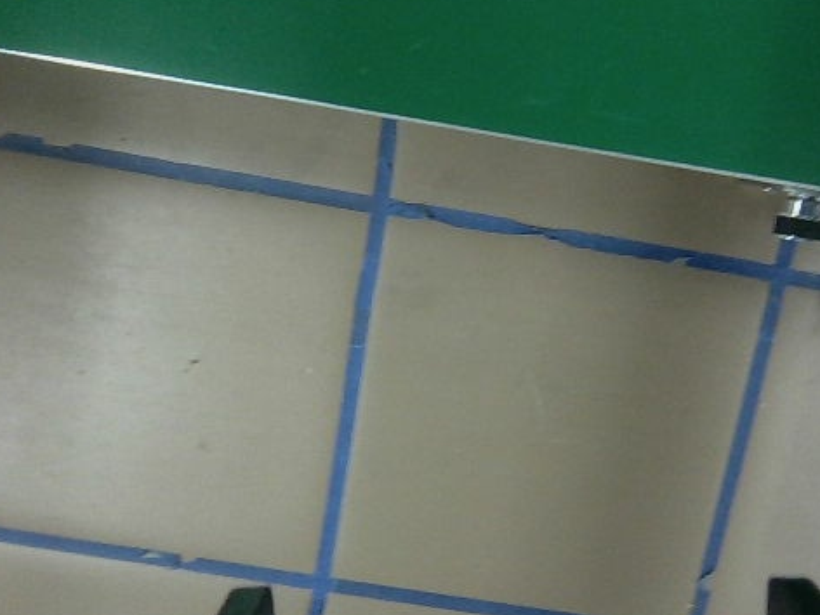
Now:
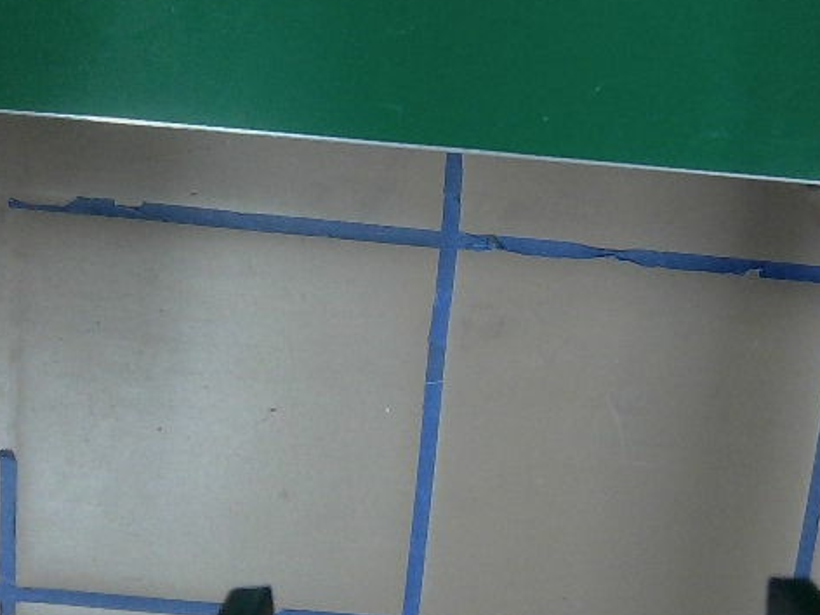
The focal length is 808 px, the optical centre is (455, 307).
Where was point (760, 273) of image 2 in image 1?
[687, 262]
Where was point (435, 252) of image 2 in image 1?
[365, 217]
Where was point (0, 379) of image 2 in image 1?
out of view
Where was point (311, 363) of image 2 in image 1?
[235, 319]
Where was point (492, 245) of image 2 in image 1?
[423, 214]
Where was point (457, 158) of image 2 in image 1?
[392, 125]
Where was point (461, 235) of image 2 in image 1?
[392, 201]
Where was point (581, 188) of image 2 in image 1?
[516, 163]
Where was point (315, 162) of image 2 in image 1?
[249, 116]
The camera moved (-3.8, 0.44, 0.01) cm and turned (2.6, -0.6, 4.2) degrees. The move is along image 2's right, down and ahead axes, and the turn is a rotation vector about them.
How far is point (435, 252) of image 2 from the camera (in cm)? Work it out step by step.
In image 1: (365, 217)
Lens distortion: small
With the camera's turn undone = (365, 217) rotated by (-2.6, 0.6, -4.2) degrees = (369, 260)
Parallax in x = 369 − 435 = -66 px
Pixels from centre = 369 − 455 = -86 px
Depth = (focal length × move right − pixels from centre × move ahead) ÷ parallax = (808 × (-3.8) − (-86) × 0.01) ÷ (-66) = (-3070.4 − (-0.86)) ÷ (-66) = -3069.54 ÷ (-66) = 46.5 cm
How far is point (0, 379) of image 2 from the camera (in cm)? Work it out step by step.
In image 1: out of view, so can't triangulate
Estimated depth ≈ 47.3 cm
